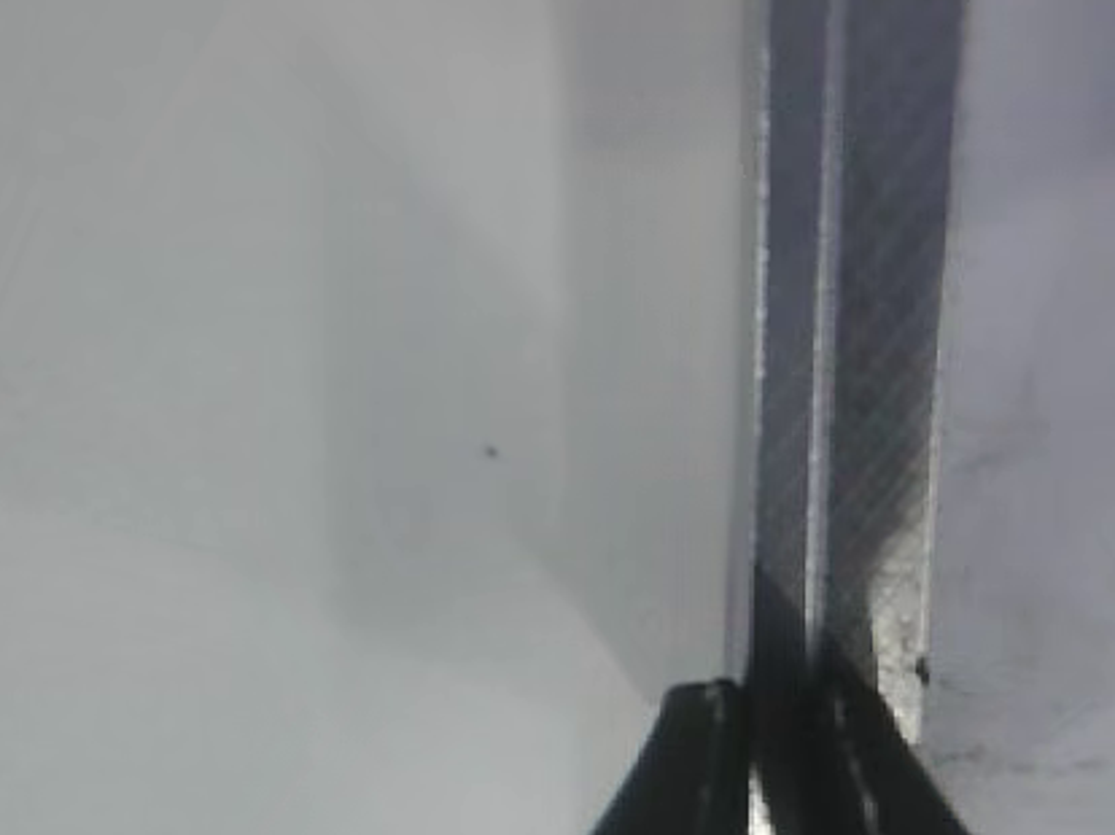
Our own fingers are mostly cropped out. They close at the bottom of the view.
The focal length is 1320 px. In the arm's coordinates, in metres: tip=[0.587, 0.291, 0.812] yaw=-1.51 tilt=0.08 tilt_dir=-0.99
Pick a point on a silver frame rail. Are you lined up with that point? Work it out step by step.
Silver frame rail: at (871, 238)
Going straight down, the gripper lands at: (772, 778)
Gap right in the picture ≈ 0.008 m
Gap up in the picture ≈ 0.053 m
Picture right, in the arm's axes = (cos(yaw), sin(yaw)) = (cos(-1.51), sin(-1.51)) = (0.061, -0.998)
Picture up, in the arm's axes = (-sin(yaw), cos(yaw)) = (0.998, 0.061)
Move = gap right * picture right + gap up * picture up = 0.008 * (0.061, -0.998) + 0.053 * (0.998, 0.061) = (0.053, -0.005) m
Target = tip + move = (0.587, 0.291) + (0.053, -0.005) = (0.640, 0.286) m
Distance to move = sqrt(0.053^2 + (-0.005)^2) = 0.053 m
Lined up (within 0.02 m)? 0.053 >= 0.02, so no
